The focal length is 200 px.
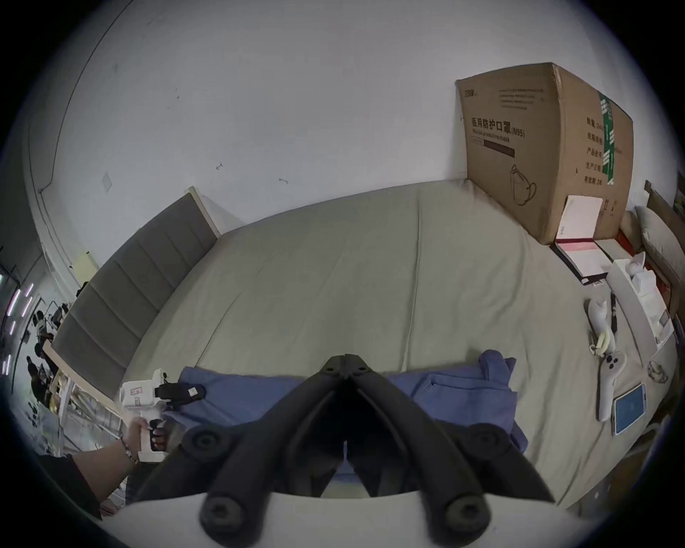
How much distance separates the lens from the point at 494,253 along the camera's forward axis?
1.356 feet

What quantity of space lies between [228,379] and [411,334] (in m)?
0.385

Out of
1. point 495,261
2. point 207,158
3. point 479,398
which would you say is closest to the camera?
point 479,398

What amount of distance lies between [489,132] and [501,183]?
0.201m

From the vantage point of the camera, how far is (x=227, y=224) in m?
1.152

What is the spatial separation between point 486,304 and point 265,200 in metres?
1.104

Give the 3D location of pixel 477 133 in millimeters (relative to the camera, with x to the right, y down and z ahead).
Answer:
(559, -584, 583)

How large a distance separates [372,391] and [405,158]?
1.000 m

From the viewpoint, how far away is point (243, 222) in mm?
1136

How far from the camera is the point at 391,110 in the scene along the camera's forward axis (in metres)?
0.681

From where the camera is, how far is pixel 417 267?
0.453 m

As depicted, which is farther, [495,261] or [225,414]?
[495,261]

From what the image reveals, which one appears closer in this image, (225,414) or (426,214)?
(225,414)

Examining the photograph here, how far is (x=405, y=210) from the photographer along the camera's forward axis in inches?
27.05

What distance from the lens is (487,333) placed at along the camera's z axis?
0.936 ft

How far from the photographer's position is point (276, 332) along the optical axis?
16.68 inches

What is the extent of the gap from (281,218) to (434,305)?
85.2 centimetres

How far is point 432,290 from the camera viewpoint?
0.393 m

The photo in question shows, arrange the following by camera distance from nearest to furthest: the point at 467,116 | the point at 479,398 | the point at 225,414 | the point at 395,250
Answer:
the point at 479,398 → the point at 225,414 → the point at 395,250 → the point at 467,116

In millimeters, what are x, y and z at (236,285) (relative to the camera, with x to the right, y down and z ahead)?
(-358, 39, 622)

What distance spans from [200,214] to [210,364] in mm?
1025

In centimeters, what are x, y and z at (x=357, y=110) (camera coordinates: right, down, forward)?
(6.5, -72.0, 70.0)
